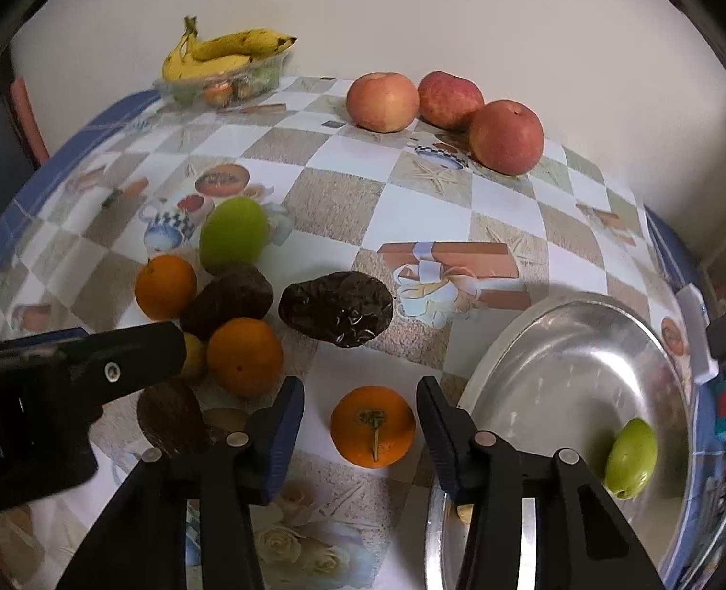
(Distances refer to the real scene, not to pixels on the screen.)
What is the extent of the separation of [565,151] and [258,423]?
1.467ft

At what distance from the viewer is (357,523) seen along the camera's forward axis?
0.106m

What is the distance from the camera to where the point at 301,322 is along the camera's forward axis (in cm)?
14.1

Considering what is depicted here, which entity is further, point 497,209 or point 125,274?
point 497,209

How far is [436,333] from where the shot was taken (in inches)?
6.29

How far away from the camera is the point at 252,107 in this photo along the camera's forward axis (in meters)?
0.296

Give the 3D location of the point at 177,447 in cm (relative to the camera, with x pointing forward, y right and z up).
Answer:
(9.6, -8.0, -6.5)

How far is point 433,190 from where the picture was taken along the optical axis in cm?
21.2

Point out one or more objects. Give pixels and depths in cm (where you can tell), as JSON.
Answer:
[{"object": "small green fruit", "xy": [630, 459]}, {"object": "clear tray", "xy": [268, 71]}, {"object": "steel plate", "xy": [574, 363], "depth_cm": 15.3}, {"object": "counter", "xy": [503, 209], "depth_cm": 21.0}]

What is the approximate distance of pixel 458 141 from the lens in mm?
279

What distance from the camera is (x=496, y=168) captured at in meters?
0.243

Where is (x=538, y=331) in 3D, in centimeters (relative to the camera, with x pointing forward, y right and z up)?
(13.9, 9.6, -1.9)

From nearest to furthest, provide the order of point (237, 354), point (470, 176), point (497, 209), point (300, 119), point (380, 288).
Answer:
point (237, 354) < point (380, 288) < point (497, 209) < point (470, 176) < point (300, 119)

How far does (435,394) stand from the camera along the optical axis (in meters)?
0.099

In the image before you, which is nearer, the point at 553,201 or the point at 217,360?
the point at 217,360

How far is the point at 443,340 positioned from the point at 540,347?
2.37 inches

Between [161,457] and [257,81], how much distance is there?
40.7 centimetres

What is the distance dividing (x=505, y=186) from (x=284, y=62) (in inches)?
15.05
